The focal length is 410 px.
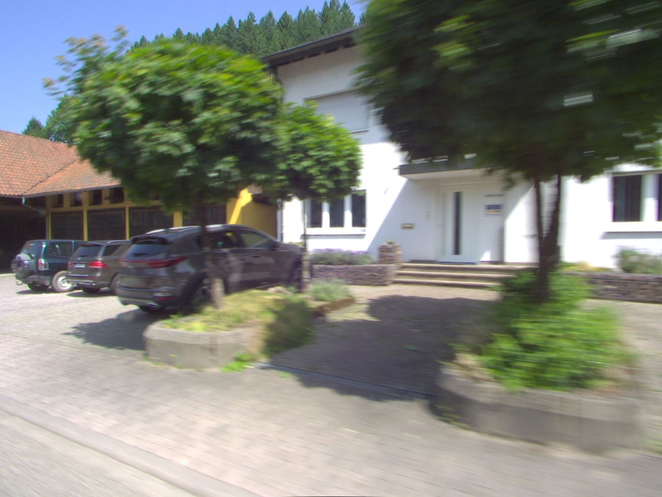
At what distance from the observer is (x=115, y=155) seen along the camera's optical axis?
4510mm

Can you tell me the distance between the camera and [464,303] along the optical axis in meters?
7.74

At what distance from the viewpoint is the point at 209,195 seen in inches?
248

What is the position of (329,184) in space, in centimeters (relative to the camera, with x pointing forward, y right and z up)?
(695, -3, 104)

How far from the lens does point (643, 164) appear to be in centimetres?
517

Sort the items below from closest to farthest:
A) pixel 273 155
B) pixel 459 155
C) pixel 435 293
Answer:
pixel 459 155 < pixel 273 155 < pixel 435 293

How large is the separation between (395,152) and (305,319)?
9.04 ft

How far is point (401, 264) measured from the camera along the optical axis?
34.7 ft

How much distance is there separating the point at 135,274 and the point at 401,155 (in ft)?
16.9

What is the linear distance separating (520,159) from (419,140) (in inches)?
109

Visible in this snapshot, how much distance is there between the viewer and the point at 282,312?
5.65 meters

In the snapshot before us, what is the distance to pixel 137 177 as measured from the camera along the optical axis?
4.74 meters

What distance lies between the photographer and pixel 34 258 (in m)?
14.1

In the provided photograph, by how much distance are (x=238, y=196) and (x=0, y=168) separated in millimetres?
25338

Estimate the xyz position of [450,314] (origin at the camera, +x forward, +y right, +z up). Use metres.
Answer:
(6.92, 2.04, -1.08)

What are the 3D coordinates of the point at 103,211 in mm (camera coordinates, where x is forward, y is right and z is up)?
(22427, -12530, 1952)

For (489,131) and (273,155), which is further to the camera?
(273,155)

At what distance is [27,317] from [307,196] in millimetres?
6481

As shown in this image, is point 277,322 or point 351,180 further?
point 351,180

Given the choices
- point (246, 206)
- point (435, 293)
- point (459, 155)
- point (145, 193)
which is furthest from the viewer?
point (246, 206)

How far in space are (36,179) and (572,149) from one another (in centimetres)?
2938

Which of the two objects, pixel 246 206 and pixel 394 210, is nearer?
pixel 394 210

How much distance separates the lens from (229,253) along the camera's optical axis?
7.78 meters
